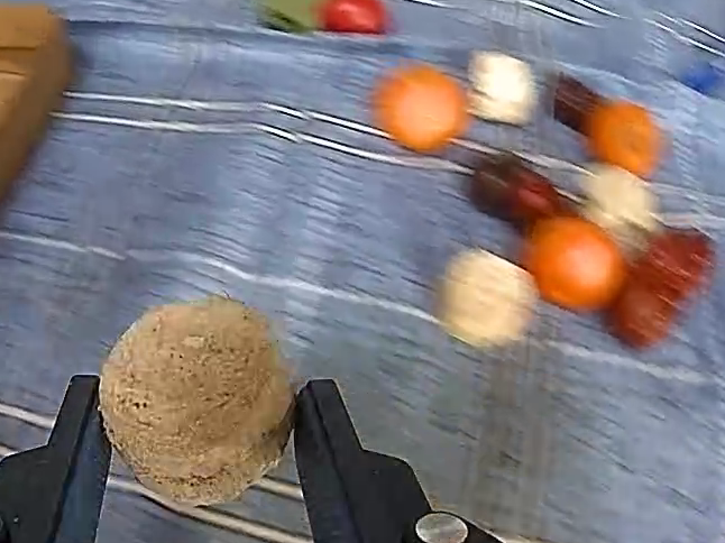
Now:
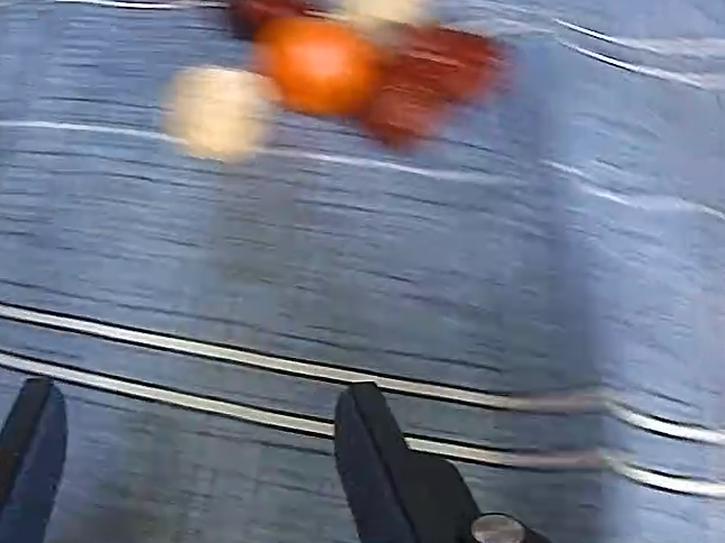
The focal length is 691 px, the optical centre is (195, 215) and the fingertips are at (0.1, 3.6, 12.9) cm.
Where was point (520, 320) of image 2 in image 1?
[721, 509]
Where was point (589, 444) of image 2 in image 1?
out of view
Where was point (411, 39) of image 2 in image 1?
[648, 242]
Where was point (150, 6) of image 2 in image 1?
[387, 158]
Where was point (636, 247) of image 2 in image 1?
out of view
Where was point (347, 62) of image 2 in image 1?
[604, 264]
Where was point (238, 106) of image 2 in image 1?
[505, 296]
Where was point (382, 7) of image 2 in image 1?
[623, 204]
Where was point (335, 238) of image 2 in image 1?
[581, 429]
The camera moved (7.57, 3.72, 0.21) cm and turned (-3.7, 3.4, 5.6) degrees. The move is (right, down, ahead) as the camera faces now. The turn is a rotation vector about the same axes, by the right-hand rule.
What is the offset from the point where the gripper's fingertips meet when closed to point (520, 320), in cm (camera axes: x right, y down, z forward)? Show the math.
In image 1: (721, 509)
Lens distortion: too large to triangulate
Depth by eye ≈ 16.6 cm
Right of the camera ≈ 8.5 cm
Down from the camera ≈ 2.8 cm
From the fingertips = (right, down, depth) - fingertips = (8.5, 2.8, 16.6) - (0.1, 3.6, 12.9) = (8.4, -0.8, 3.7) cm
Would the fingertips close on that exact spot? no
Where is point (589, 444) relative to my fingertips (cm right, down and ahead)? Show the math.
In image 1: out of view, so can't triangulate
Depth by eye ≈ 14.2 cm
Right of the camera ≈ 9.6 cm
Down from the camera ≈ 5.6 cm
From the fingertips = (right, down, depth) - fingertips = (9.6, 5.6, 14.2) - (0.1, 3.6, 12.9) = (9.5, 2.0, 1.3) cm
Would the fingertips close on that exact spot? no
